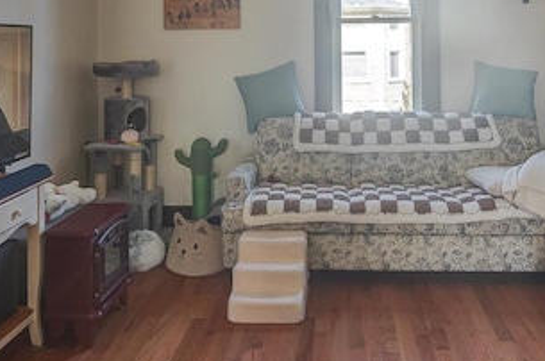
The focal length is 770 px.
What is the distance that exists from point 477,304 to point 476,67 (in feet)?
6.65

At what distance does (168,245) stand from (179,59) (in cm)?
141

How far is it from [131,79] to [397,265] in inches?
91.2

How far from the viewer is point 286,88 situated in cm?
544

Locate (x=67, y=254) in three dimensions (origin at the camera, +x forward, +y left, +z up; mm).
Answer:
(3372, 893, -325)

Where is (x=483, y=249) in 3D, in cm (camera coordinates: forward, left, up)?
(428, -118, -39)

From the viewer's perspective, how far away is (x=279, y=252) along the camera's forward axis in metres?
4.05

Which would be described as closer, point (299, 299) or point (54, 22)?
point (299, 299)

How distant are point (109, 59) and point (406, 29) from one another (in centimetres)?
214

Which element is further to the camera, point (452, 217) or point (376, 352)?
point (452, 217)

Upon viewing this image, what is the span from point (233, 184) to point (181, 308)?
2.90ft

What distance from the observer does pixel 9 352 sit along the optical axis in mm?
3379

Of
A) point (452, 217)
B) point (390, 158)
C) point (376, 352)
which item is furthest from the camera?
point (390, 158)

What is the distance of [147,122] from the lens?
5.46 meters

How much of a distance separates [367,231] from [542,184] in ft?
3.23

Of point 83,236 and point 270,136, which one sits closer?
point 83,236

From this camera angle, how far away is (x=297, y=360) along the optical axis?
3.27 m

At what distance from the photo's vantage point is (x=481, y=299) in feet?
13.4

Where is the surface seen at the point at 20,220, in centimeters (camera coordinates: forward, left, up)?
(309, 100, -16)

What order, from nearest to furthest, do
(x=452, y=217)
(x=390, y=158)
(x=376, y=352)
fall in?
(x=376, y=352), (x=452, y=217), (x=390, y=158)

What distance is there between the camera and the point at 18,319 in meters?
3.19

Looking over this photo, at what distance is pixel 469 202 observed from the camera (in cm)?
433

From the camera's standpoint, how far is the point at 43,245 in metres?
3.37
